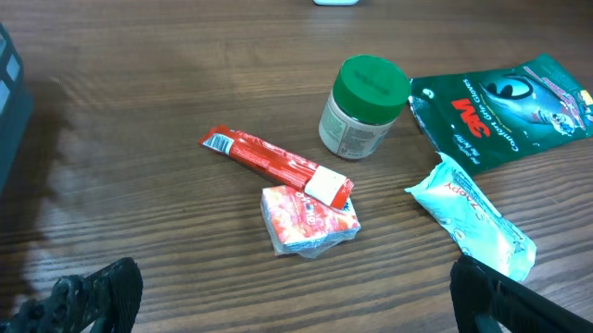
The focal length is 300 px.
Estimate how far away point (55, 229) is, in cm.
22.9
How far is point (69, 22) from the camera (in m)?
0.355
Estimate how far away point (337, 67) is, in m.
0.396
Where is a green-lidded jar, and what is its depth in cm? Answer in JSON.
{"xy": [367, 101], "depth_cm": 24.7}
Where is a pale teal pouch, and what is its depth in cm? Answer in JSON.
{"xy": [486, 236], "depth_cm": 27.0}
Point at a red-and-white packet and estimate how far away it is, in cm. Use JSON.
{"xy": [309, 177], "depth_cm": 25.2}
